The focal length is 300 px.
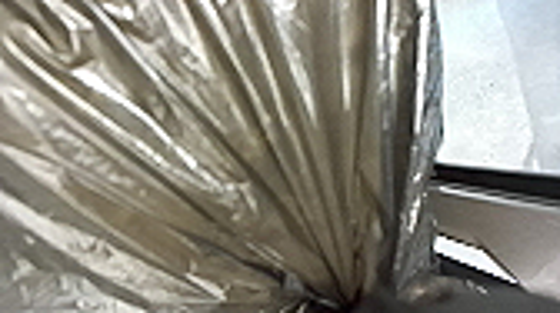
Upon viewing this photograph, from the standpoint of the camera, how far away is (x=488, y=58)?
1225mm

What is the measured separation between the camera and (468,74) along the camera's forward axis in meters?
1.182

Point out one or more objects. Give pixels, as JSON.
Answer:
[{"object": "trash bag", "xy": [211, 144]}]

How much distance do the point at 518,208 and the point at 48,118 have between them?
0.851 ft

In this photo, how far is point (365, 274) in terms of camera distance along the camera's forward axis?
0.426ft

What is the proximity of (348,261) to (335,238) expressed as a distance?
12mm

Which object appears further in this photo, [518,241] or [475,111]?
[475,111]

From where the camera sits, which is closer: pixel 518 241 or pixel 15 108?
pixel 15 108

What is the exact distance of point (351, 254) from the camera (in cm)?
12.9

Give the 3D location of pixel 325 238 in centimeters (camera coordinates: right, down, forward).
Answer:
(1.9, 3.4, 12.7)

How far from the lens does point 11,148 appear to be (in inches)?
3.64

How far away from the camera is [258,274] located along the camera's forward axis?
0.437ft

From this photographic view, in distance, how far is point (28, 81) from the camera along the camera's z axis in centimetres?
8.9

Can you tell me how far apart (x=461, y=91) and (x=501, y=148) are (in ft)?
1.156

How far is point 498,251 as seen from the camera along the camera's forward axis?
216mm

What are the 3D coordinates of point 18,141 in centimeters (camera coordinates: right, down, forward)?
(-8.0, -0.5, 9.2)

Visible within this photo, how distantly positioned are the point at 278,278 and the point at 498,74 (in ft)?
4.929
